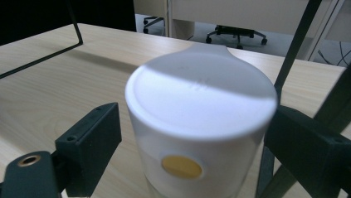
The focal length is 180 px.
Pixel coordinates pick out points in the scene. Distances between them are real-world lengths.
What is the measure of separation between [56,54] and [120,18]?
99.1 centimetres

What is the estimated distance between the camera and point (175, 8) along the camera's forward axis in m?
1.679

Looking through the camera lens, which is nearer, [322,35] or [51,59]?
[51,59]

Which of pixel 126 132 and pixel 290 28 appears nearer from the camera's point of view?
pixel 126 132

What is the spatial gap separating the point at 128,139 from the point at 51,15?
975mm

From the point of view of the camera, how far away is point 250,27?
153.8cm

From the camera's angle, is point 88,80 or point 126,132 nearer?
point 126,132

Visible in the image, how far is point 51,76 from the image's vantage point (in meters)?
0.345

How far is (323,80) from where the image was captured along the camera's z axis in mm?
323

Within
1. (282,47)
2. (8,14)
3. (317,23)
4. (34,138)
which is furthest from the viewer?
(282,47)

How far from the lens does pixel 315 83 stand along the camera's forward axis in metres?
0.316

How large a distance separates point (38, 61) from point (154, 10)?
1.566 m

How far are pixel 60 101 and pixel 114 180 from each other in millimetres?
176

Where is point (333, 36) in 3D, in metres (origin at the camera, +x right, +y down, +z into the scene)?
(1.210, -0.481, 1.368)

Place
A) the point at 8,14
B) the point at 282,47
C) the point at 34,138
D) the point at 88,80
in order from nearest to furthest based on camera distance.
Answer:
the point at 34,138 < the point at 88,80 < the point at 8,14 < the point at 282,47

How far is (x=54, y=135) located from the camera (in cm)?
23.0

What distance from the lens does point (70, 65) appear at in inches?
14.89

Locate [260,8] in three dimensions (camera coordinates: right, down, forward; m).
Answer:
(0.679, -0.725, 1.437)

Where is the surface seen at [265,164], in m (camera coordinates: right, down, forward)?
(0.096, 0.070, 0.192)

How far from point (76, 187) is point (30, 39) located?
0.598 meters

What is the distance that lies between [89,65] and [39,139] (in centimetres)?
19.8

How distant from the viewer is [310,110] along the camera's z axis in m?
0.260

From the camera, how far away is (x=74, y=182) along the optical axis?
0.075 m
